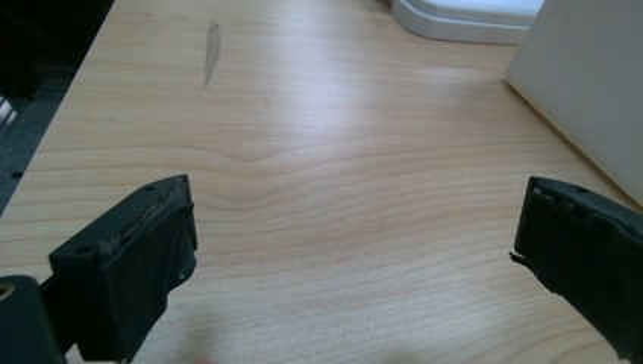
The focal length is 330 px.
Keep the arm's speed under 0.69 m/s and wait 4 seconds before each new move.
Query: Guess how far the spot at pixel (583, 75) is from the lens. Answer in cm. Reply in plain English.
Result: From the viewpoint of this photo, the spot at pixel (583, 75) is 24.6 centimeters away.
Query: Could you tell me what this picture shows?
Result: Two black gripper fingers reach over a light wood-grain surface, with smooth white objects at the top and right edges.
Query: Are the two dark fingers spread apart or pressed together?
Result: Spread apart
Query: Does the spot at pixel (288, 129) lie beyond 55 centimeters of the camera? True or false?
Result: False
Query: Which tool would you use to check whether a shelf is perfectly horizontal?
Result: A spirit level
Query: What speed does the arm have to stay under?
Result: The arm has to stay under 0.69 m/s.
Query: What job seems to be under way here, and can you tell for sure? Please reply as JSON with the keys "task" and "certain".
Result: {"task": "moving a gripper over a table with nothing held yet", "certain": false}
